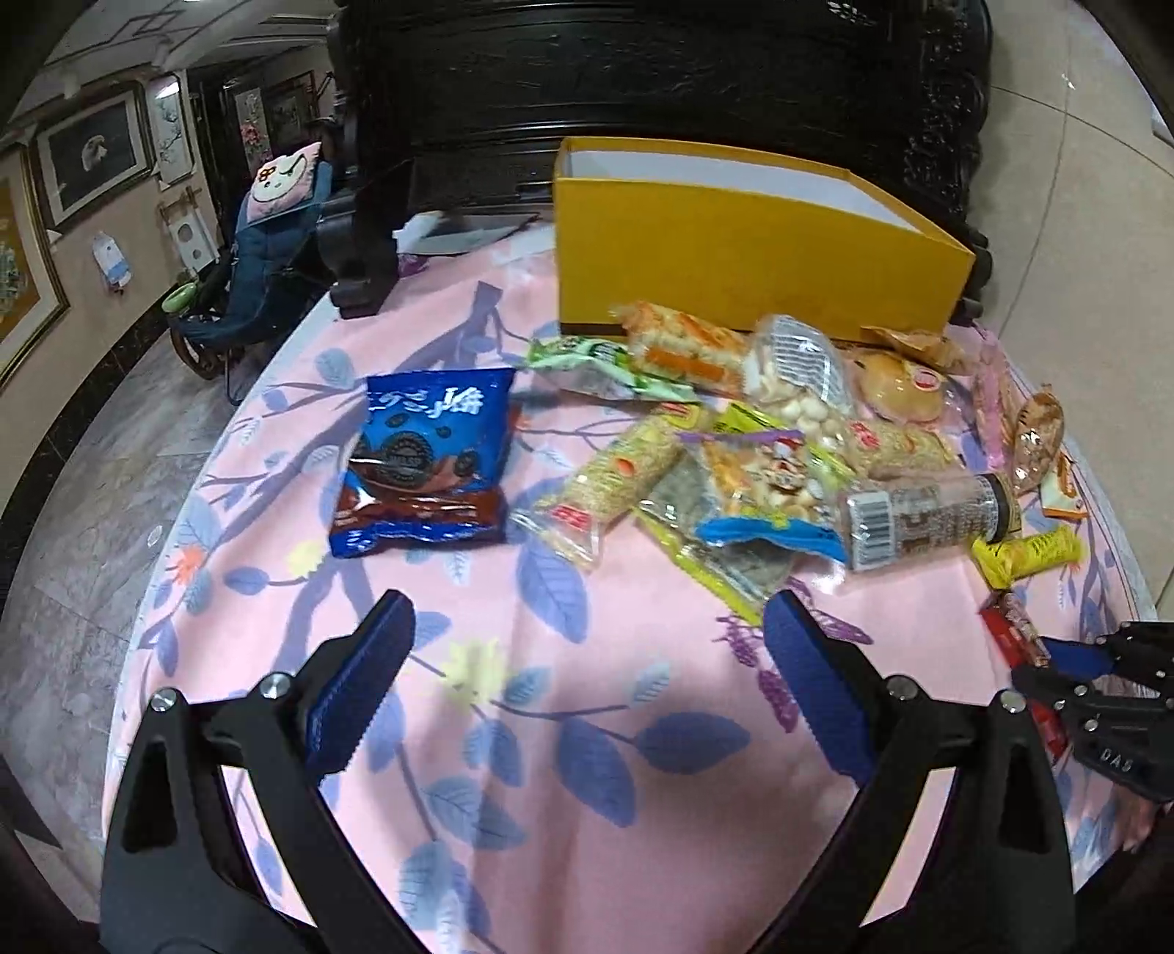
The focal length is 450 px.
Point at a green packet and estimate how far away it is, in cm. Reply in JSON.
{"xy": [588, 365], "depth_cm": 23.6}
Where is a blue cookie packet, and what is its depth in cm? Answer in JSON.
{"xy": [425, 465], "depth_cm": 21.4}
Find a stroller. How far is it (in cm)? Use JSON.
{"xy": [210, 329], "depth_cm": 115.9}
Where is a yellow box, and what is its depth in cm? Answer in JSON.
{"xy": [727, 236], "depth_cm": 24.4}
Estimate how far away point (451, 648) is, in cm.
17.5
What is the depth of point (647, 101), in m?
0.381
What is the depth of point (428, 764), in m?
0.141
